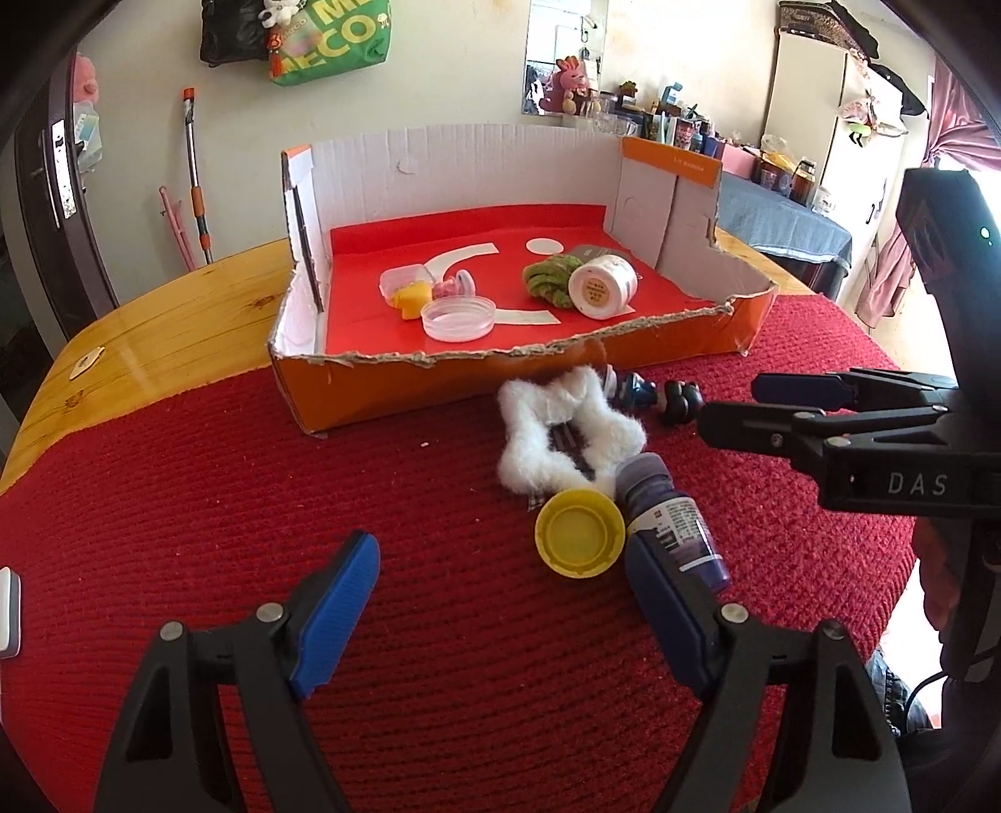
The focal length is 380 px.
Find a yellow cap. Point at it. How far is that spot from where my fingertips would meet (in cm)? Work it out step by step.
Where the fingertips would meet: at (500, 533), depth ~ 13.1 cm
Yellow cap: at (579, 529), depth ~ 12.9 cm
Forward = object depth - fingertip depth = 12.9 - 13.1 = -0.2 cm
Right of the fingertips ~ 2.7 cm
Down from the fingertips ~ -0.2 cm
Total distance = sqrt(forward**2 + right**2 + down**2) = sqrt((-0.2)**2 + 2.7**2 + (-0.2)**2) = 2.7 cm
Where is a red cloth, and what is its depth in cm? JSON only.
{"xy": [492, 681], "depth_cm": 10.2}
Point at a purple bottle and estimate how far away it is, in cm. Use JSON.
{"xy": [648, 498], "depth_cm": 12.6}
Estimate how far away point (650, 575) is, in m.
0.09
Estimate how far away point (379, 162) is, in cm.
23.9
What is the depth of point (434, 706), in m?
0.10
